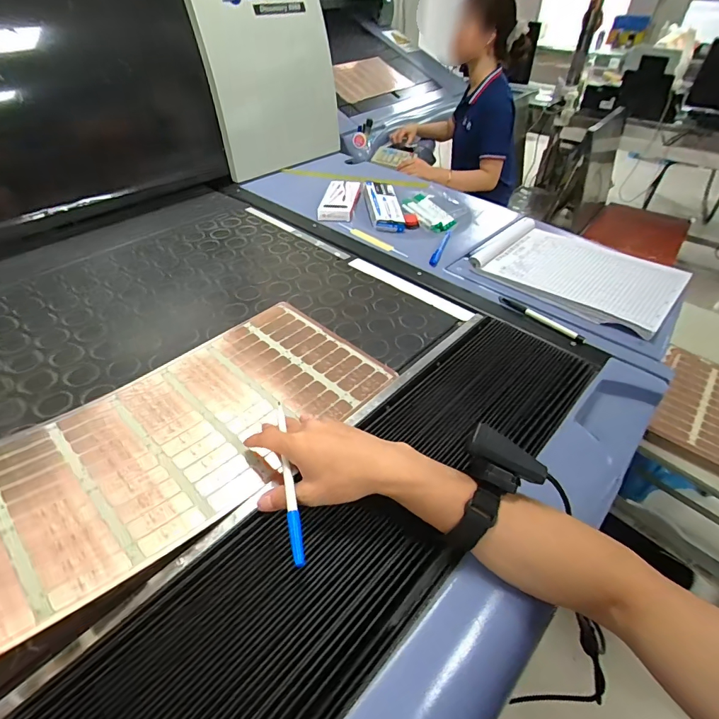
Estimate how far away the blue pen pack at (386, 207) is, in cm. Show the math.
Endpoints: (377, 183), (391, 232)
Real span ≈ 11.7 cm
Apparent span = √((391 − 377)² + (232 − 183)²) = 51 px
Focal length ≈ 420 px
Distance = focal length × real span ÷ apparent span = 420 × 11.7 ÷ 51 = 96.4 cm
